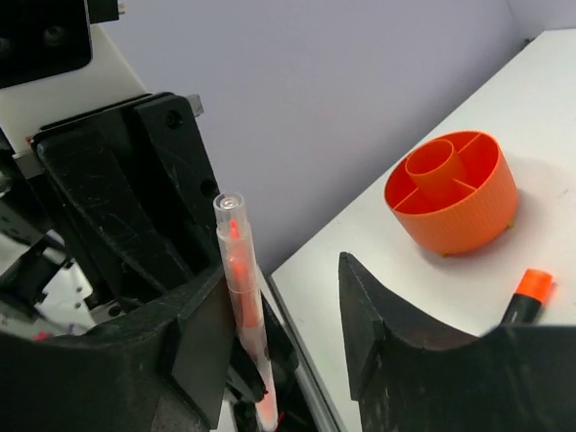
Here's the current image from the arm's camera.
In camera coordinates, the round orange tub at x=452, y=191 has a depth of 45 cm.
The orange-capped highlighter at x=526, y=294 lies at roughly 38 cm from the camera.
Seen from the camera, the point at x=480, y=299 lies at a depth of 42 cm.
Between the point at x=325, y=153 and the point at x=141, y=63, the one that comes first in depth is the point at x=141, y=63.
